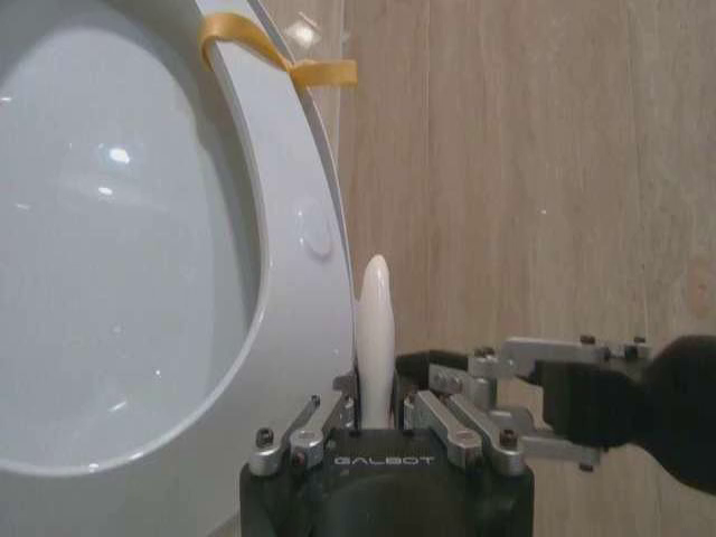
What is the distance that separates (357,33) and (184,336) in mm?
740

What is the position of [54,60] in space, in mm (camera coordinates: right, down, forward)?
(-219, -118, 257)

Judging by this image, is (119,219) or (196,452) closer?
(196,452)

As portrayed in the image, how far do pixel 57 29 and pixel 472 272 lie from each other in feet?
1.74

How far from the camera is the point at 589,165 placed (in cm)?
47.6

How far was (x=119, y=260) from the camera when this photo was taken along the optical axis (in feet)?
0.85

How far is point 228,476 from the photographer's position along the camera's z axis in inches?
8.80

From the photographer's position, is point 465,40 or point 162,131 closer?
point 162,131

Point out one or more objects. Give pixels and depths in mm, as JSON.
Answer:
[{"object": "toilet brush", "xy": [374, 336], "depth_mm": 200}]

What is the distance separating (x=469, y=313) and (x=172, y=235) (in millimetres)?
445

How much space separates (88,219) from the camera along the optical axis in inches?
9.90

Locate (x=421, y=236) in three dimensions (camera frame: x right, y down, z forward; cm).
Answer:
(11.1, -5.8, 66.2)

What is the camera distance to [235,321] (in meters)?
0.29

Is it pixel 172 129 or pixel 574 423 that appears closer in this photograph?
pixel 574 423

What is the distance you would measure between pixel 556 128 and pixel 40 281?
1.899 ft

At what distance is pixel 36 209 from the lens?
23.1 cm

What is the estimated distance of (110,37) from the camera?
11.41 inches

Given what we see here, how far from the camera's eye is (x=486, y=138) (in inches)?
23.02
